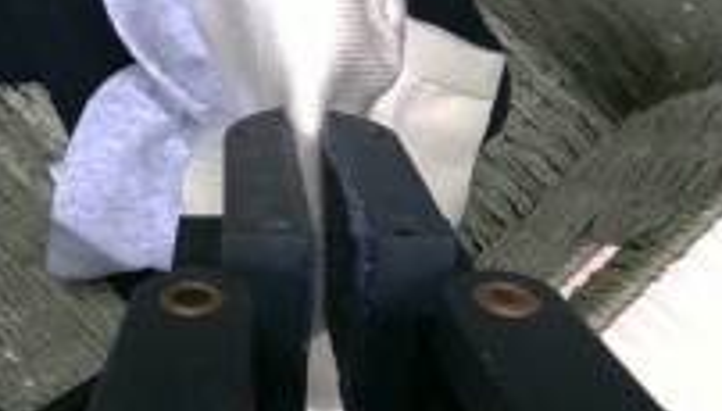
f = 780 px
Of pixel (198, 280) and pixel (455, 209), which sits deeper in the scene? Pixel (455, 209)
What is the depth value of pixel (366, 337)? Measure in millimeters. 84 mm
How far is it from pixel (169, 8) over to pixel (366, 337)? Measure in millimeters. 225 mm
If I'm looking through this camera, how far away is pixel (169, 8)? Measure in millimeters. 279 mm
